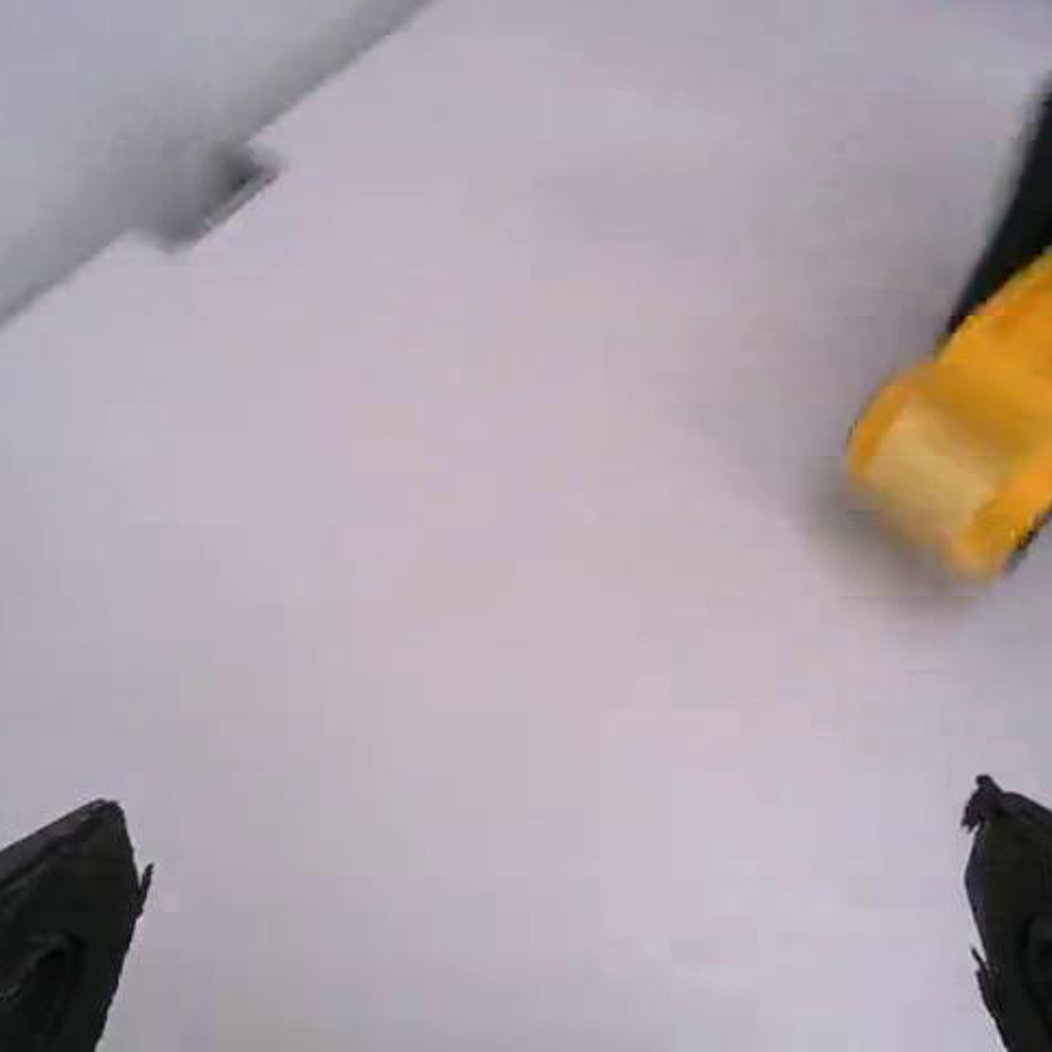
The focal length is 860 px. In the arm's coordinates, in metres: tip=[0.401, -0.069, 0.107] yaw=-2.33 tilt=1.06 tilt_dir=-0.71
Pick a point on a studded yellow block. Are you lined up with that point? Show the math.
Studded yellow block: at (980, 439)
Going straight down, the gripper lands at: (600, 995)
Offset right in the image ~ 0.105 m
Offset up in the image ~ 0.120 m
Image right, in the arm's axes = (cos(yaw), sin(yaw)) = (cos(-2.33), sin(-2.33)) = (-0.688, -0.725)
Image up, in the arm's axes = (-sin(yaw), cos(yaw)) = (0.725, -0.688)
Move = offset right * image right + offset up * image up = 0.105 * (-0.688, -0.725) + 0.120 * (0.725, -0.688) = (0.015, -0.159) m
Target = tip + move = (0.401, -0.069) + (0.015, -0.159) = (0.416, -0.228) m
Length of the move = sqrt(0.015**2 + (-0.159)**2) = 0.160 m
Lined up (within 0.02 m)? 0.160 >= 0.02, so no
